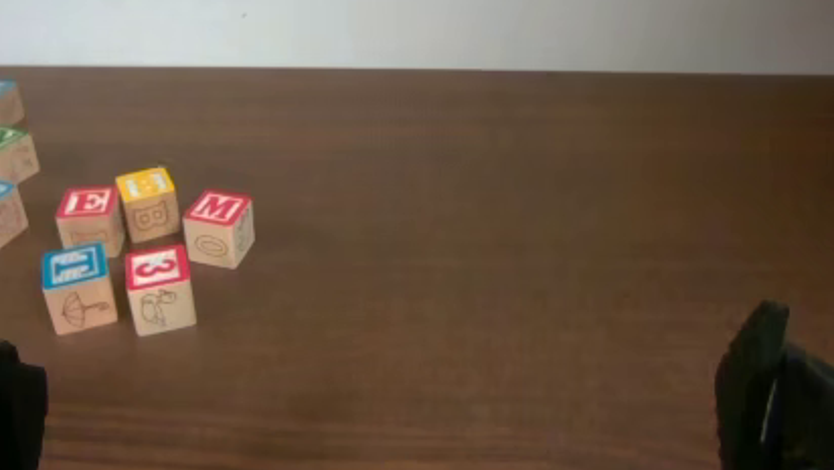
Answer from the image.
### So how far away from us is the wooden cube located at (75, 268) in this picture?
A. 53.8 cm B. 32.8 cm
B. 32.8 cm

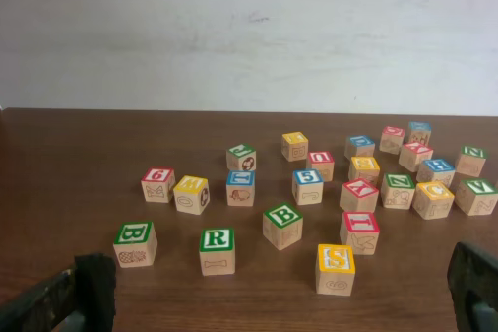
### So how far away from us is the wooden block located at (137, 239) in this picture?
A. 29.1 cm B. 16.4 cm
A. 29.1 cm

